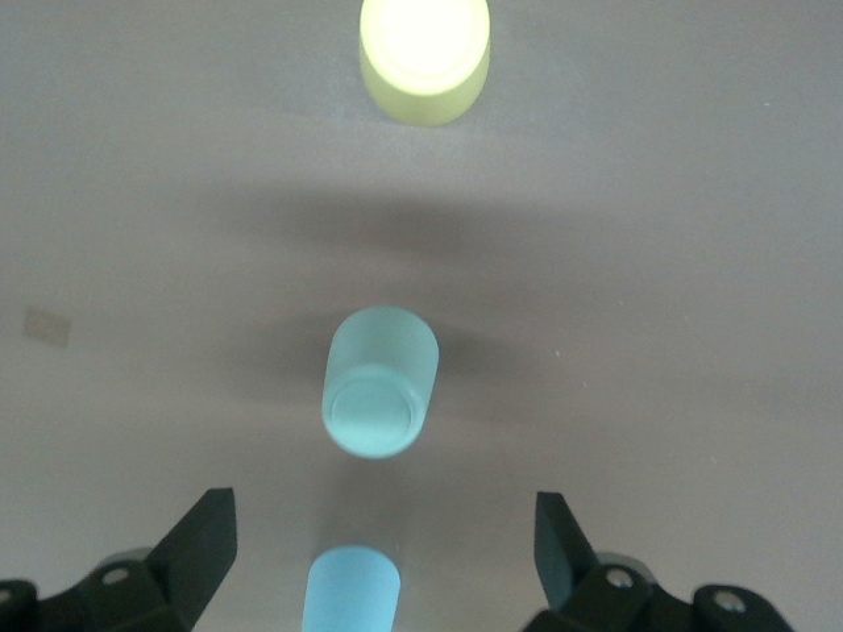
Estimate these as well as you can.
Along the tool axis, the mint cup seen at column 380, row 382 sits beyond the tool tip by 106 mm.
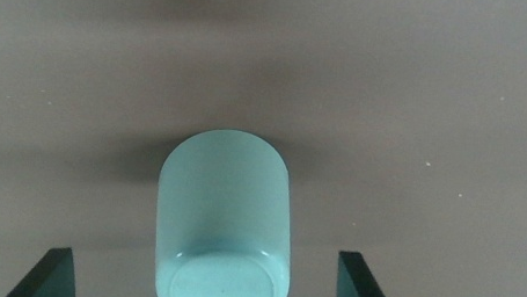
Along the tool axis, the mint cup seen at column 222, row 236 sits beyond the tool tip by 14 mm.
